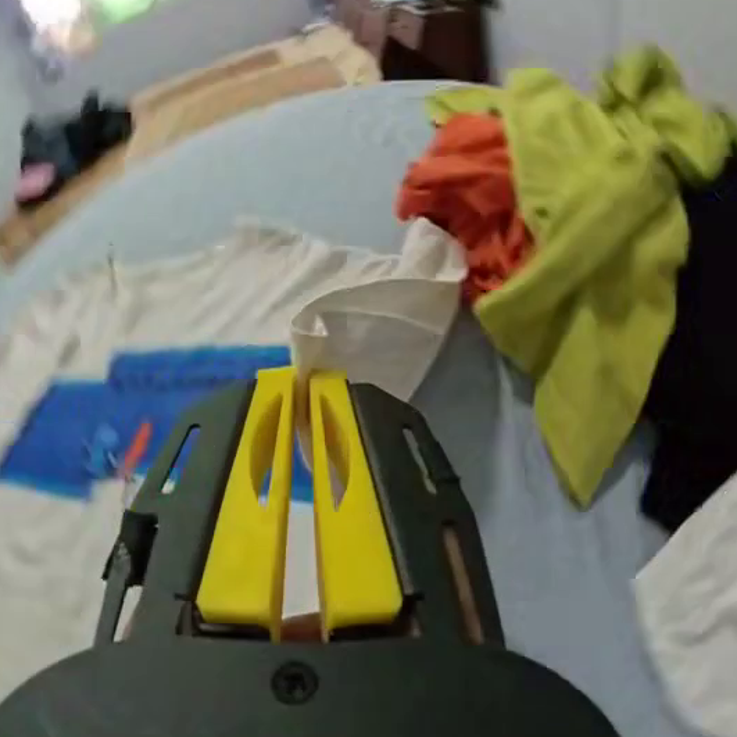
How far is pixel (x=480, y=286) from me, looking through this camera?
About 334mm from the camera.
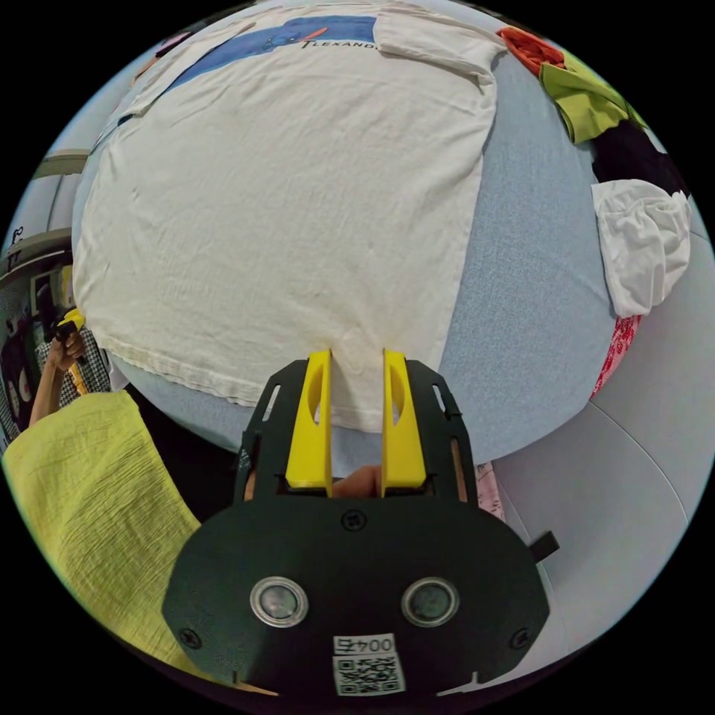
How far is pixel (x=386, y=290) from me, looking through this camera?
About 171mm from the camera.
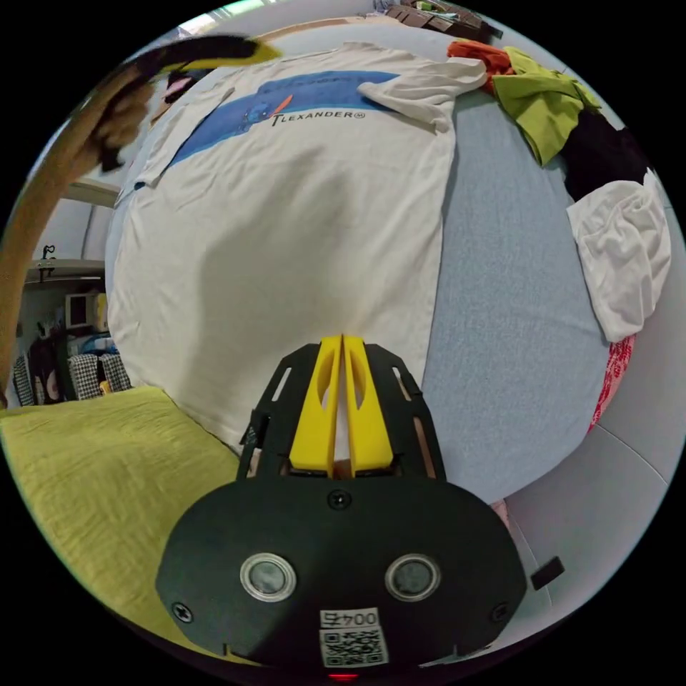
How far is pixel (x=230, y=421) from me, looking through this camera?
About 228mm from the camera.
